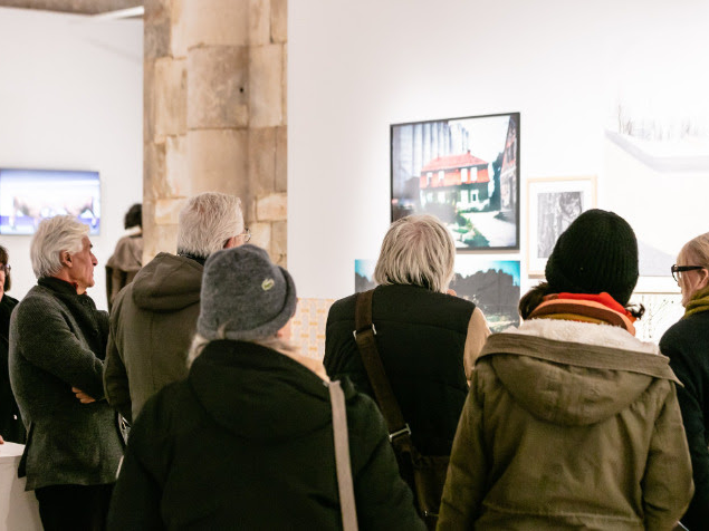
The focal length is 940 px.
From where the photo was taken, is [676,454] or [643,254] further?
[643,254]

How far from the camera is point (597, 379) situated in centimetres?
219

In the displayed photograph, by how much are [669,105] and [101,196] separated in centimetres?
854

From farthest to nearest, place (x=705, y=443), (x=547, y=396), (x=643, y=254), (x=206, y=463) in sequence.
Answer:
(x=643, y=254)
(x=705, y=443)
(x=547, y=396)
(x=206, y=463)

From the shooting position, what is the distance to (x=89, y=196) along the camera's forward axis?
11.7 metres

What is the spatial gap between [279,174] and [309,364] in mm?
5355

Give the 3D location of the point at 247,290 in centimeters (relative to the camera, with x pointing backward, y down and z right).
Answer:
(-190, 5, -22)

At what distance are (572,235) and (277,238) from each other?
4.76 metres

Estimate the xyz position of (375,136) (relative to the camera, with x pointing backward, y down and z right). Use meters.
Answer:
(-6.03, -0.83, 0.14)

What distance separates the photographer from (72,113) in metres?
11.5

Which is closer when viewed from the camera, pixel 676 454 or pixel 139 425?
pixel 139 425

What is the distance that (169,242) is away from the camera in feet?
25.3

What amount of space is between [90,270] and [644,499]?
2.48 meters

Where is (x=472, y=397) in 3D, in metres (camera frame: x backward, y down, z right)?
(-2.35, 0.33, 0.30)

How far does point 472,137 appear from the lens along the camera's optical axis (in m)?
5.43

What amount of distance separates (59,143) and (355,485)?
10.5 m

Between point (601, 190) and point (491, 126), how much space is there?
0.79 meters

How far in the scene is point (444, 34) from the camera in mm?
5628

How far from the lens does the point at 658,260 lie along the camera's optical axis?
468 cm

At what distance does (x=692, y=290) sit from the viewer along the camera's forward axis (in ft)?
10.7

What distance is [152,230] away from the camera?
7.79 m

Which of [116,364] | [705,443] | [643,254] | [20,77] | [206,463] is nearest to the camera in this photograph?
[206,463]

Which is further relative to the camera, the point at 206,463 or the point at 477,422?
the point at 477,422
